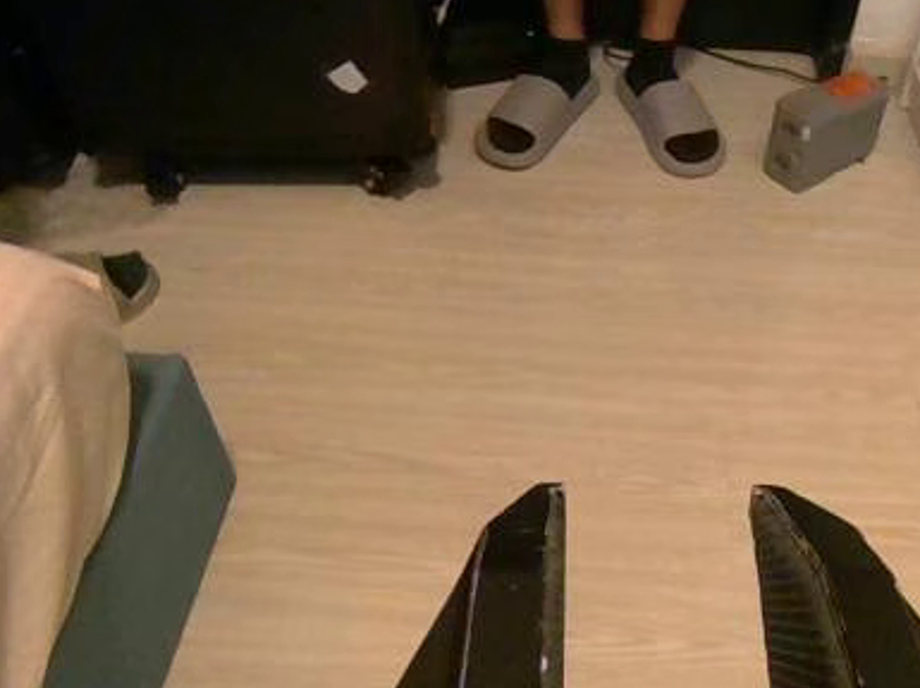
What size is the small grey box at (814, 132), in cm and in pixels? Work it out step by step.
Physical span: about 19.4 cm
Edges: (764, 158), (888, 96)
Span in pixels = sqrt((888 - 764)^2 + (158 - 96)^2) = 139 px
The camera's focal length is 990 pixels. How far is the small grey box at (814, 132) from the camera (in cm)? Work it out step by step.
Distance = focal length * physical span / span in pixels = 990 * 19.4 / 139 = 138.2 cm
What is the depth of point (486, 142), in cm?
143.9
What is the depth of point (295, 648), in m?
0.915
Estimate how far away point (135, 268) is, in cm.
122.8
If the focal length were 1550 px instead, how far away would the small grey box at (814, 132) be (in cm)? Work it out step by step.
Distance = focal length * physical span / span in pixels = 1550 * 19.4 / 139 = 216.3 cm
